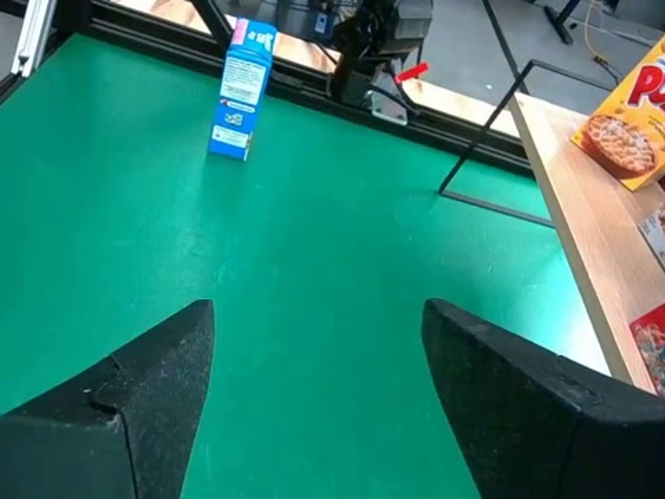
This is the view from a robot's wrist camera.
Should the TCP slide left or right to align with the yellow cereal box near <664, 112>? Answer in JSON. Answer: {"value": "right"}
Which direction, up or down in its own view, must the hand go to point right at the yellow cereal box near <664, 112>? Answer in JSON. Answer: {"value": "up"}
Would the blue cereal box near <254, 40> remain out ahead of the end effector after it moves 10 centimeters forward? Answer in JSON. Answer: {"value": true}
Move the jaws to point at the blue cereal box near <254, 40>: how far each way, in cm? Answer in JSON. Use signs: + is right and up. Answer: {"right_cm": -4.0, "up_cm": 8.8}
